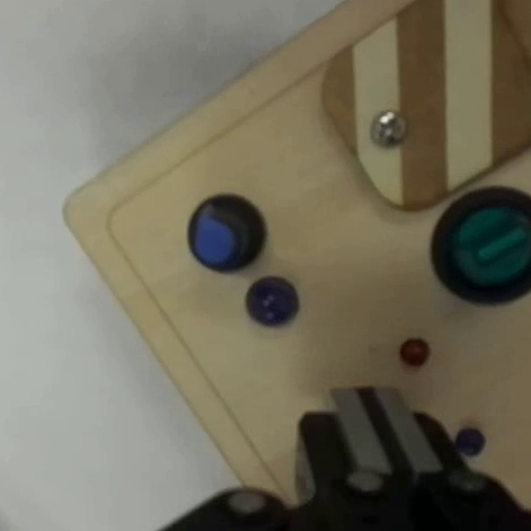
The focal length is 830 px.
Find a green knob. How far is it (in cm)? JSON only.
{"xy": [496, 238], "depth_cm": 15.4}
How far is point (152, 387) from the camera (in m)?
0.214
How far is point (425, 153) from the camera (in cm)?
15.2
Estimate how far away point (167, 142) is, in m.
0.165
